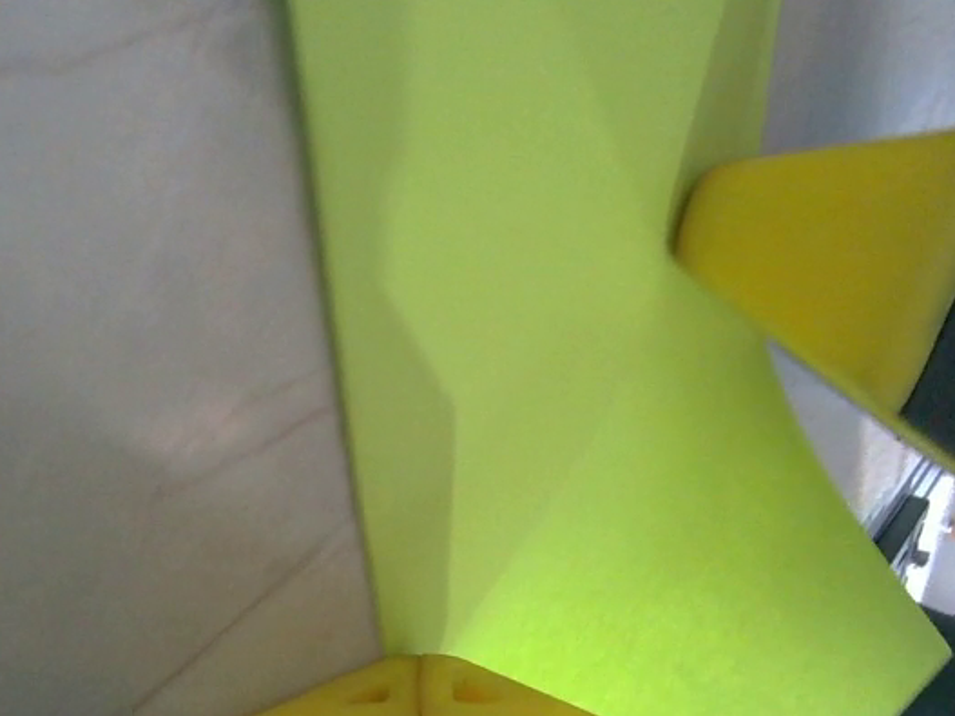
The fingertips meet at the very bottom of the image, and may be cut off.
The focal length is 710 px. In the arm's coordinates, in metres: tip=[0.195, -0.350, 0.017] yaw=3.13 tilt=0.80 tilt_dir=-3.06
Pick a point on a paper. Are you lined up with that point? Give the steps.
Paper: at (606, 517)
Spot straight below the gripper: (413, 694)
Gap right in the picture ~ 0.044 m
Gap up in the picture ~ 0.010 m
Picture right, in the arm's axes = (cos(yaw), sin(yaw)) = (cos(3.13), sin(3.13)) = (-1.000, 0.012)
Picture up, in the arm's axes = (-sin(yaw), cos(yaw)) = (-0.012, -1.000)
Move = gap right * picture right + gap up * picture up = 0.044 * (-1.000, 0.012) + 0.010 * (-0.012, -1.000) = (-0.044, -0.009) m
Goal = tip + move = (0.195, -0.350) + (-0.044, -0.009) = (0.151, -0.359) m
Length of the move = sqrt((-0.044)**2 + (-0.009)**2) = 0.045 m
Lined up (within 0.02 m)? 0.045 >= 0.02, so no
